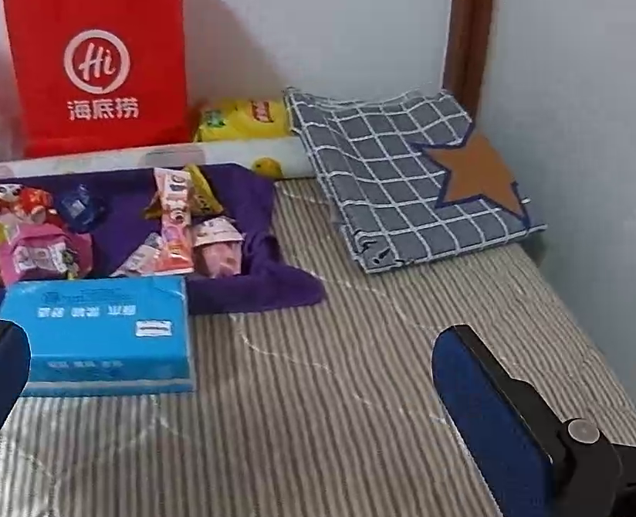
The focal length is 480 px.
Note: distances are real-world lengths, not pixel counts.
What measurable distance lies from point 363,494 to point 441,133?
1.614 feet

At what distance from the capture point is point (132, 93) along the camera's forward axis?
53.2 cm

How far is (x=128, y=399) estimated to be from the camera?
0.34 metres

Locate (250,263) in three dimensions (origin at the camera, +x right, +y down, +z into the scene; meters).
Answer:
(-0.062, 0.005, 0.437)

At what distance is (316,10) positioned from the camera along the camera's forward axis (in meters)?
0.65

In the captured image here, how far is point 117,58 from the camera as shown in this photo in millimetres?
498

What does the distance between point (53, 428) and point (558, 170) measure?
65.6 cm

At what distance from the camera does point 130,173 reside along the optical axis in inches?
20.79

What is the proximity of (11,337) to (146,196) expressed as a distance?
47.2cm

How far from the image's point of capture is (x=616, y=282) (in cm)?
50.8

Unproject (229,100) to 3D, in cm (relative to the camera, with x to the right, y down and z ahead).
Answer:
(-13.5, -24.6, 70.4)

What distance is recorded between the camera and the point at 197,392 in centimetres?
36.0

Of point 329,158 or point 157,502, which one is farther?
point 329,158

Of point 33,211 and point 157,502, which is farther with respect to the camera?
point 33,211

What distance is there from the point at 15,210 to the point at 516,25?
0.73 meters

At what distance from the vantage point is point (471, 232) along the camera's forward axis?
520 millimetres

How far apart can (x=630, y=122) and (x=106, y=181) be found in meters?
0.63

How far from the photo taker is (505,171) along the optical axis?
0.60 meters

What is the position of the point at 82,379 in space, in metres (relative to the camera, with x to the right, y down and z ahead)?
(-0.170, 0.096, 0.316)

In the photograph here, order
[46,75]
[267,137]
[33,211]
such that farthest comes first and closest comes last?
[267,137] > [46,75] > [33,211]

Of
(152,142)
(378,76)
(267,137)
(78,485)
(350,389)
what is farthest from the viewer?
(378,76)

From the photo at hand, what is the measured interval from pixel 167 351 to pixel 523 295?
37.0cm

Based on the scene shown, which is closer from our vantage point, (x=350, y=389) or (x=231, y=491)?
(x=231, y=491)
